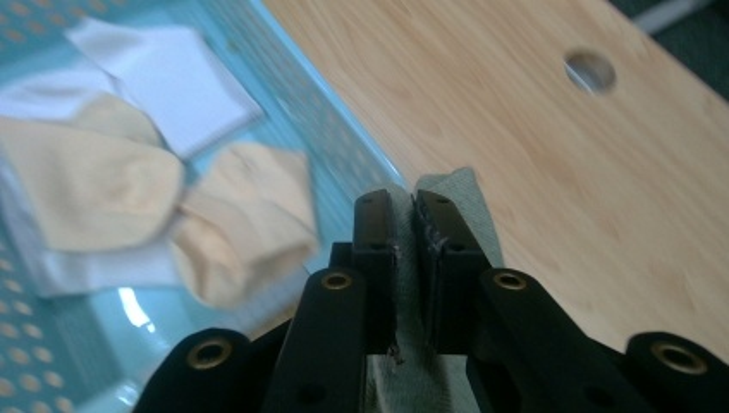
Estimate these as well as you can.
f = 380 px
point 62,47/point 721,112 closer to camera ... point 62,47
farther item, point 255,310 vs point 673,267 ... point 673,267
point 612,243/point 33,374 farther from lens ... point 612,243
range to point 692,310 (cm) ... 27
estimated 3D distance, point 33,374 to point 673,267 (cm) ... 41
